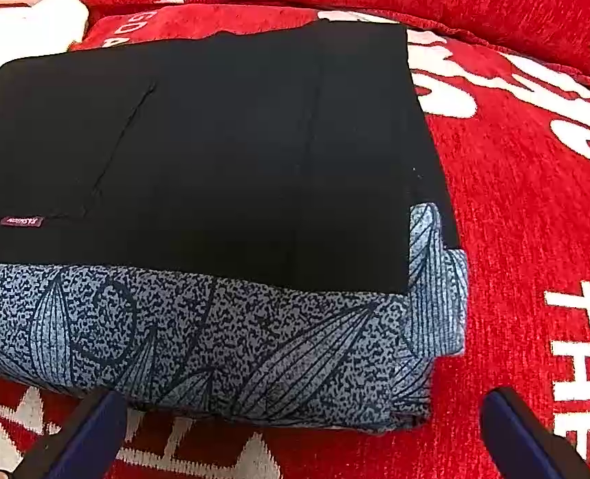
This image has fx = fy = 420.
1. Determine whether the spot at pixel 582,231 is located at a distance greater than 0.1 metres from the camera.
yes
